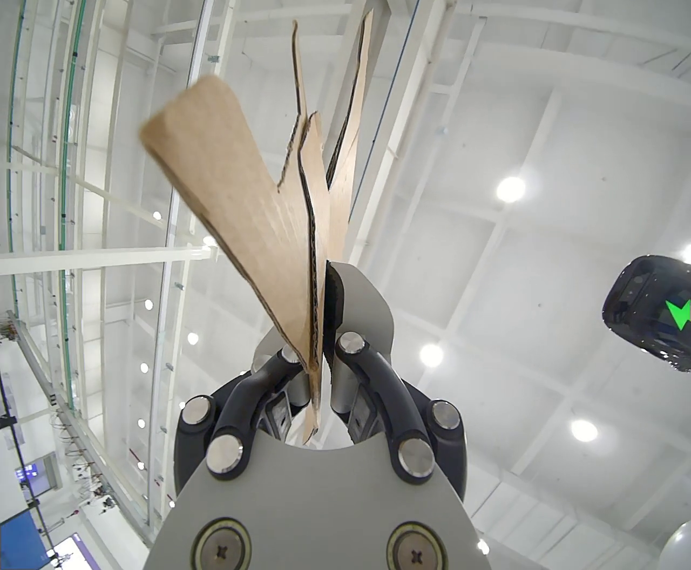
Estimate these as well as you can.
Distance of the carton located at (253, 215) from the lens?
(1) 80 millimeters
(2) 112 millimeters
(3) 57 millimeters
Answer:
3
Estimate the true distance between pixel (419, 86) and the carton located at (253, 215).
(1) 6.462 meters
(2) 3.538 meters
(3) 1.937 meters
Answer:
2
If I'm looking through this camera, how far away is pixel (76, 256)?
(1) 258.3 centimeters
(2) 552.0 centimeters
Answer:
1
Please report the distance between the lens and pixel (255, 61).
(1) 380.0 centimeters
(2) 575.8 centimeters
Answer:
1
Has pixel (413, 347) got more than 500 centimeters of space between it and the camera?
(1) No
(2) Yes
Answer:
1
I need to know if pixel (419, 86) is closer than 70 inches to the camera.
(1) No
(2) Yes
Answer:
1
